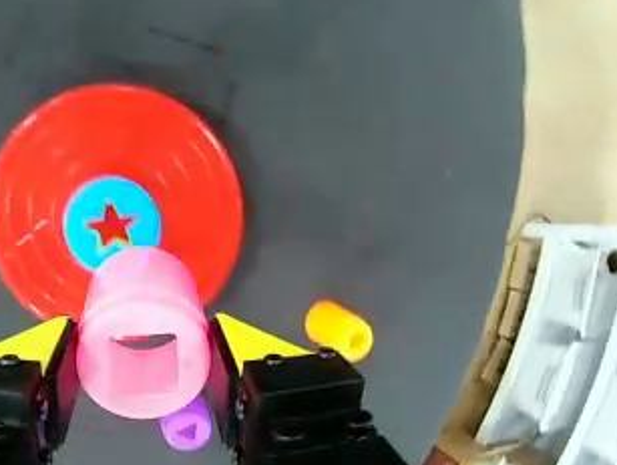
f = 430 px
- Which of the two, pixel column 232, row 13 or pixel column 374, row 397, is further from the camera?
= pixel column 374, row 397
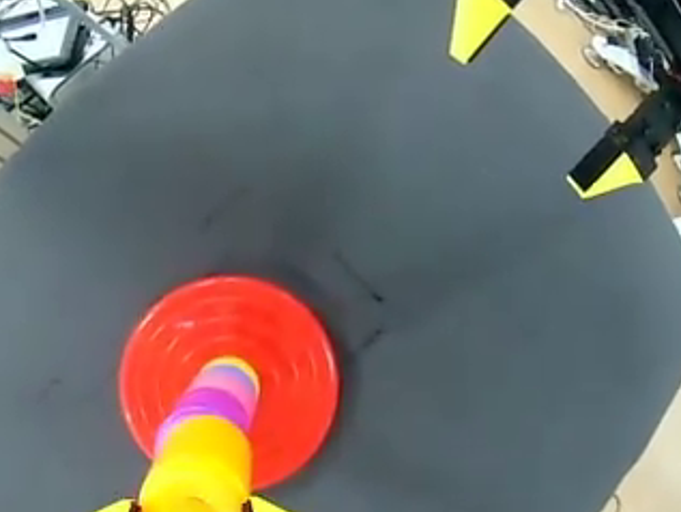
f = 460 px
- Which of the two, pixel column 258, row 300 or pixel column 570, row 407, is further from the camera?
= pixel column 570, row 407
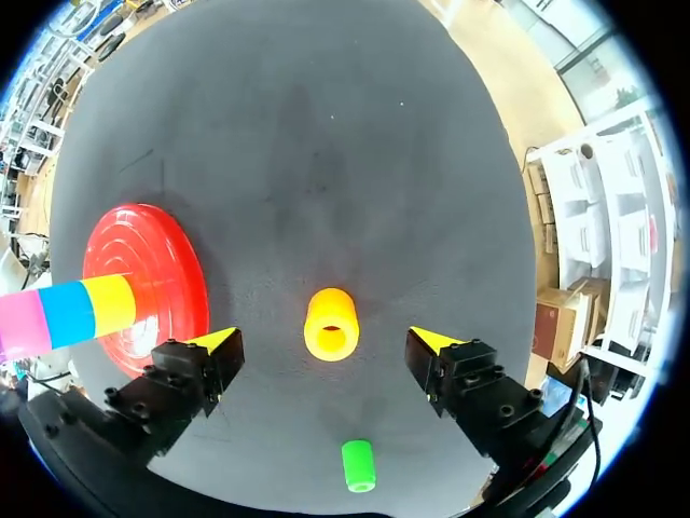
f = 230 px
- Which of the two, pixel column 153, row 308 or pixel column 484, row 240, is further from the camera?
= pixel column 484, row 240
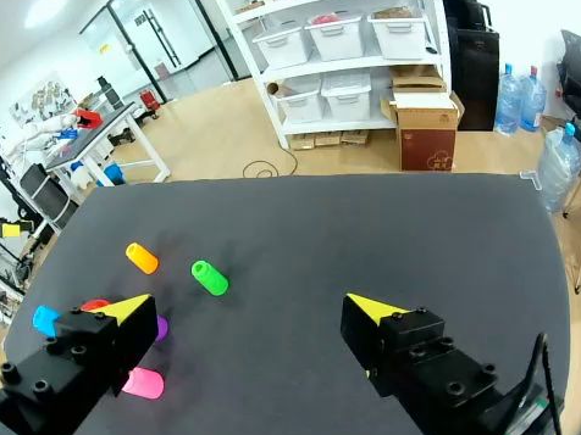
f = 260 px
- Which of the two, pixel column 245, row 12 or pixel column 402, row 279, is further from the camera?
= pixel column 245, row 12
